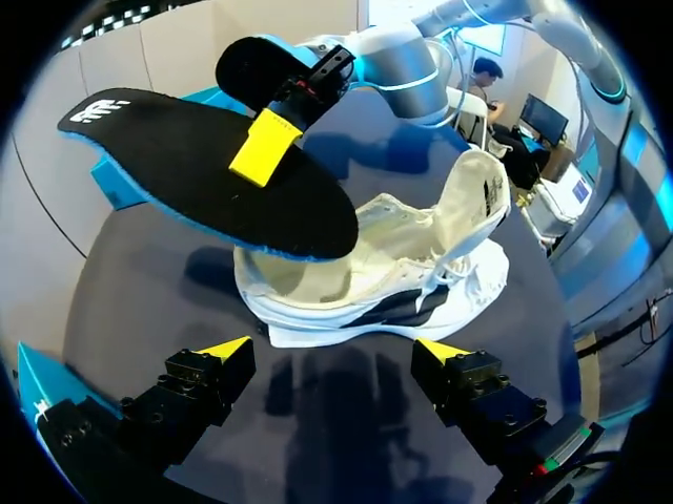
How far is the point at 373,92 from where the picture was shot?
2.352ft

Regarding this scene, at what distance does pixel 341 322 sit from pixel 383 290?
4.7 cm

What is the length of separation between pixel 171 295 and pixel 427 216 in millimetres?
313

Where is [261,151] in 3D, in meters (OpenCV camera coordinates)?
(-0.037, -0.054, 0.100)

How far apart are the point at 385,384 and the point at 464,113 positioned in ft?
6.759

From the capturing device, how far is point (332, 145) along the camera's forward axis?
1.410 ft

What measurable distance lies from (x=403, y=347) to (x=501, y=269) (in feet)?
0.453

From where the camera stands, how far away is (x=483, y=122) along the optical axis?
1.136 metres

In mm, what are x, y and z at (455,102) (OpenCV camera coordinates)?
(822, -1050, 1065)

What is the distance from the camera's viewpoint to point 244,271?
151 mm

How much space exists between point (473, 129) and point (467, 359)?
6.527 ft

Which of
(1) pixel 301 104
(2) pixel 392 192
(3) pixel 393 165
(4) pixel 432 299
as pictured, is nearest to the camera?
(1) pixel 301 104

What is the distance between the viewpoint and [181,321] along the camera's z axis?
0.219 meters

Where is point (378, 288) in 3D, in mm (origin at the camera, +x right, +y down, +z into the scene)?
(28, 20, 140)

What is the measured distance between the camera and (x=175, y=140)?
0.252ft

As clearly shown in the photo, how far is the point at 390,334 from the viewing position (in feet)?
0.715

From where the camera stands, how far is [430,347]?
0.309 ft

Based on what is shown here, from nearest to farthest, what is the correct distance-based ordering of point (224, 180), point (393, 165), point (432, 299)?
point (224, 180)
point (432, 299)
point (393, 165)

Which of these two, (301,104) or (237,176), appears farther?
(301,104)

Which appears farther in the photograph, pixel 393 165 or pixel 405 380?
pixel 393 165

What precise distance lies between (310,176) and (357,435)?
223 millimetres

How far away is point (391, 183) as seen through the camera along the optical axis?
1.172 feet
